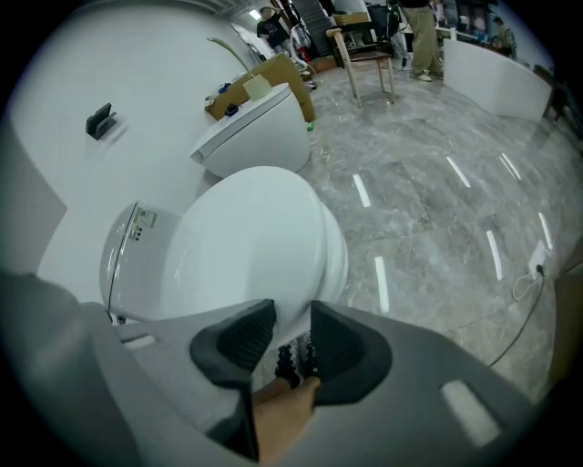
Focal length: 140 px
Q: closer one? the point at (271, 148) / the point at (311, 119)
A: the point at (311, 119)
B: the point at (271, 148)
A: B
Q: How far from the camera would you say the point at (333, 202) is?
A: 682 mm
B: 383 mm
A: A
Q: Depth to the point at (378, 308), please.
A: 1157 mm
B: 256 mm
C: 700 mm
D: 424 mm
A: D
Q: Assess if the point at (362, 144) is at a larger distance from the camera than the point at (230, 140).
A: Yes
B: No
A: A
